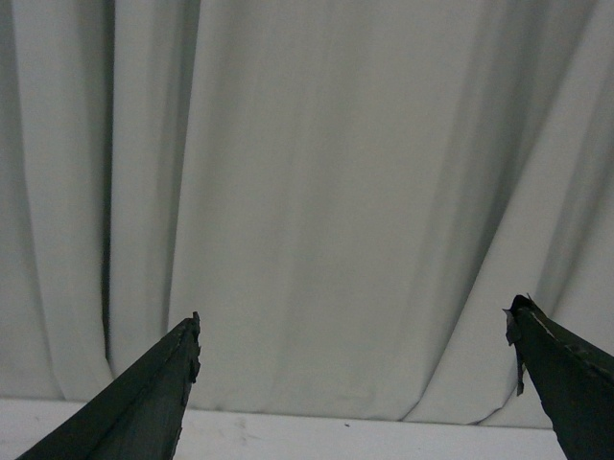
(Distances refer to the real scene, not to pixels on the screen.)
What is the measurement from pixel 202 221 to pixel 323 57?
0.657 ft

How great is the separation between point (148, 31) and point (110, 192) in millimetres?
162

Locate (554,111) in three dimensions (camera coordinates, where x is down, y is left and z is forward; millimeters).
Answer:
(-114, -227, 349)

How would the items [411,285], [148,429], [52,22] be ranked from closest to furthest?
[148,429], [52,22], [411,285]

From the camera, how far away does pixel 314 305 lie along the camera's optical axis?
455 mm

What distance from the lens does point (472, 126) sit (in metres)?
0.372

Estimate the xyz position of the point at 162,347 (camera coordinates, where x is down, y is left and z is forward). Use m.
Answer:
(0.025, 0.032, 0.085)

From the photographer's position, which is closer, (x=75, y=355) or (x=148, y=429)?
(x=148, y=429)

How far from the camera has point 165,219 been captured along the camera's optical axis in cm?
40.0

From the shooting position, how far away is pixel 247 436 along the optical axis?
503mm

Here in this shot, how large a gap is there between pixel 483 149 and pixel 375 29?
0.158 m

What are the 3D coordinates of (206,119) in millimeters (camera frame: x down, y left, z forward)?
(-107, 93, 354)

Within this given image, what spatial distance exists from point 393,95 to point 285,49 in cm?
10.8

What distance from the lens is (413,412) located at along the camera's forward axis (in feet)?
1.784

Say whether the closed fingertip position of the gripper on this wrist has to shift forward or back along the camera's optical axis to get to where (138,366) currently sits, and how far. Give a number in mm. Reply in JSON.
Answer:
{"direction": "back", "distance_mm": 22}

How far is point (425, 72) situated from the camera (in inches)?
13.74

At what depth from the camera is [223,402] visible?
0.525 meters

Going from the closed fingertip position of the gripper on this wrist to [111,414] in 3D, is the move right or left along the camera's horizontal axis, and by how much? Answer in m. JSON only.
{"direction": "left", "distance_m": 0.042}

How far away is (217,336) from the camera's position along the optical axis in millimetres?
466

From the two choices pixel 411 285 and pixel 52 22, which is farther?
pixel 411 285

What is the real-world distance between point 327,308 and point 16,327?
1.208 ft

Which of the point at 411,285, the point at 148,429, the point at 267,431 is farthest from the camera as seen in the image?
the point at 267,431

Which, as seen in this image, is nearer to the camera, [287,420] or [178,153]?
[178,153]

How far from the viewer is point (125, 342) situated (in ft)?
1.515

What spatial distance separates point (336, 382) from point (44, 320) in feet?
1.203

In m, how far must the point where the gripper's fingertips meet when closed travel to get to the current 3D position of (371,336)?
0.397

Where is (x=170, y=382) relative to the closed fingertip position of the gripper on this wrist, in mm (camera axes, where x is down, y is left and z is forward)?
(10, 38, -18)
